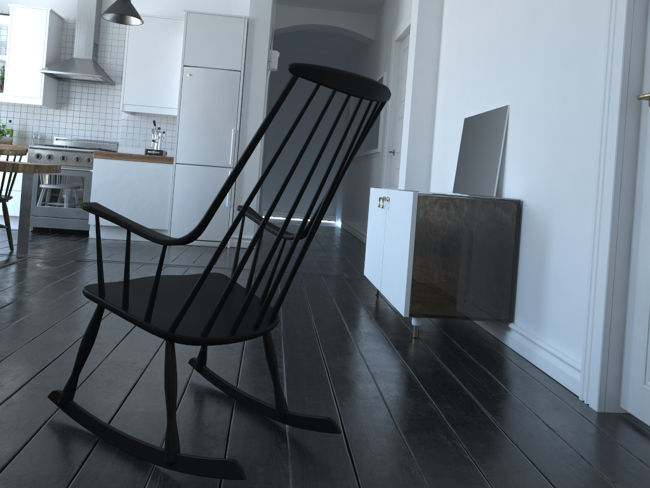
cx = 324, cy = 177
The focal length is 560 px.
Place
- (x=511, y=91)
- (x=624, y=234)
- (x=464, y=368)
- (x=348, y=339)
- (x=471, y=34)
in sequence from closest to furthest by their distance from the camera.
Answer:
(x=624, y=234), (x=464, y=368), (x=348, y=339), (x=511, y=91), (x=471, y=34)

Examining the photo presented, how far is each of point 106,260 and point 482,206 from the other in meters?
5.61

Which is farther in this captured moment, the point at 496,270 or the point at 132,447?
the point at 496,270

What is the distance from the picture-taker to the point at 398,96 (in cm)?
613

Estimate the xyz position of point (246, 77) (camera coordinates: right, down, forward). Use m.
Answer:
(-0.81, -1.03, 5.79)

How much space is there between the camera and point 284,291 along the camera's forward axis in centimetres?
159

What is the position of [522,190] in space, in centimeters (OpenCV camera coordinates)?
(99, 7, 280)

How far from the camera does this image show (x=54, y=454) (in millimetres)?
1429

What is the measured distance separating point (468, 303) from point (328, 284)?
14.9ft

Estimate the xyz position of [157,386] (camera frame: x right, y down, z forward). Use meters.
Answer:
(-0.58, 0.72, 1.93)

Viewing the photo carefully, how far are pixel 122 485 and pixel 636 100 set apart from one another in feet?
6.61

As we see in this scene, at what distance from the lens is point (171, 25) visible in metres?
5.97

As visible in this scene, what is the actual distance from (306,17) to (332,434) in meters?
6.68

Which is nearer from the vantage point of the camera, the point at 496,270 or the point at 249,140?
the point at 249,140

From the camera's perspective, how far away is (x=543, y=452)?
1647mm

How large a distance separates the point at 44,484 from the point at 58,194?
4.93m

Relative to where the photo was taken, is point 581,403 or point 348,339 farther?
point 348,339

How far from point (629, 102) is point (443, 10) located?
2.66 metres

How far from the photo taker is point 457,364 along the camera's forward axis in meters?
2.43

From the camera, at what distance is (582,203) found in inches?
88.7

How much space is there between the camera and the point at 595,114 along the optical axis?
2213mm

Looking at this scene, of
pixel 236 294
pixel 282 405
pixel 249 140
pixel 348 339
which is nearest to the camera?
pixel 282 405

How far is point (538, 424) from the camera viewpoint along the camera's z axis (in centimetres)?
186
